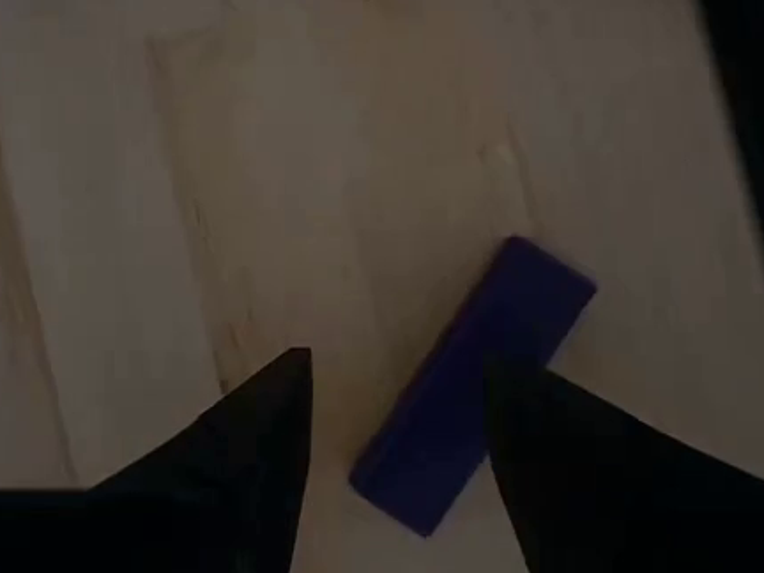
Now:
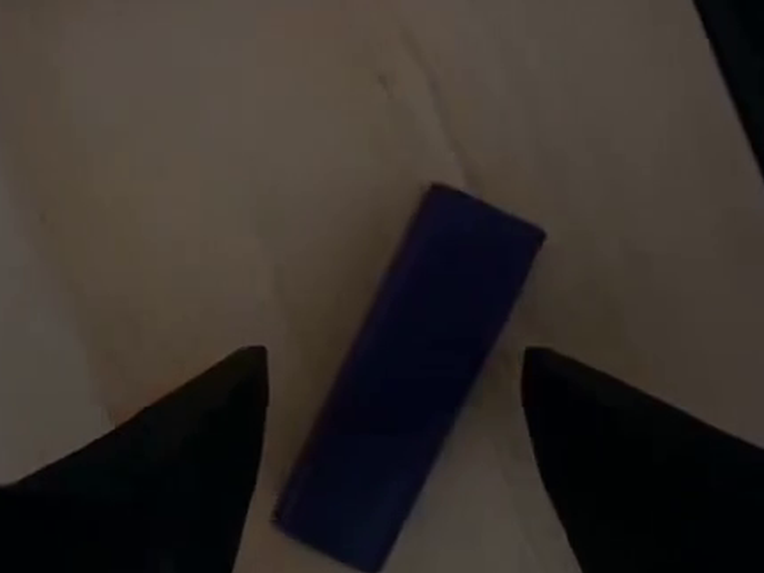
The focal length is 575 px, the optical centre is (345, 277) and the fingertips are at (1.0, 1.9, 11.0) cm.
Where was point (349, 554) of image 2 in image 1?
[409, 518]
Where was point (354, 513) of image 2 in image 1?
[421, 484]
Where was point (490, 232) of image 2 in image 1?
[556, 280]
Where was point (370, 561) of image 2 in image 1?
[425, 526]
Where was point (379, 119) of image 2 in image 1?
[475, 181]
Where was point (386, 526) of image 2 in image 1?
[445, 497]
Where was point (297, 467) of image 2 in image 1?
[374, 444]
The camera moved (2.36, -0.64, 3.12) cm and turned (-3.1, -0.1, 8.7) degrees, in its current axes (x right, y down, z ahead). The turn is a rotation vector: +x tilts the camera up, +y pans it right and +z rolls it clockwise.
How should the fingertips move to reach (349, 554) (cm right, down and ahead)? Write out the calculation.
Same point in image 1: (409, 518)
Lens distortion: small
With the camera's turn undone = (409, 518) rotated by (3.1, 0.1, -8.7) degrees = (441, 470)
Parallax in x = 441 - 349 = 92 px
Pixels from centre = 441 - 345 = 96 px
Depth = (focal length * move right - pixels from centre * move ahead) / parallax = (575 * 2.36 - 96 * 3.12) / 92 = (1357 - 299.52) / 92 = 1057.48 / 92 = 11.5 cm
Right of the camera = (x - centre x) * depth / focal length = (349 - 345) * 11.5 / 575 = 0.1 cm
Down from the camera = (y - centre y) * depth / focal length = (554 - 277) * 11.5 / 575 = 5.5 cm
From the fingertips = (right, down, depth) - fingertips = (0.1, 5.5, 11.5) - (1.0, 1.9, 11.0) = (-0.9, 3.6, 0.5) cm
Is that point where the fingertips would close? no
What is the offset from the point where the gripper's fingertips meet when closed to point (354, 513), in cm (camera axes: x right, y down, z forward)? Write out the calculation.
Same point in image 1: (421, 484)
Lens distortion: small
With the camera's turn undone = (421, 484) rotated by (3.1, 0.1, -8.7) degrees = (448, 436)
Parallax in x = 448 - 354 = 94 px
Pixels from centre = 448 - 345 = 103 px
Depth = (focal length * move right - pixels from centre * move ahead) / parallax = (575 * 2.36 - 103 * 3.12) / 94 = (1357 - 321.36) / 94 = 1035.64 / 94 = 11.0 cm
Right of the camera = (x - centre x) * depth / focal length = (354 - 345) * 11.0 / 575 = 0.2 cm
Down from the camera = (y - centre y) * depth / focal length = (513 - 277) * 11.0 / 575 = 4.5 cm
From the fingertips = (right, down, depth) - fingertips = (0.2, 4.5, 11.0) - (1.0, 1.9, 11.0) = (-0.8, 2.6, 0.0) cm
Is that point where the fingertips would close? no
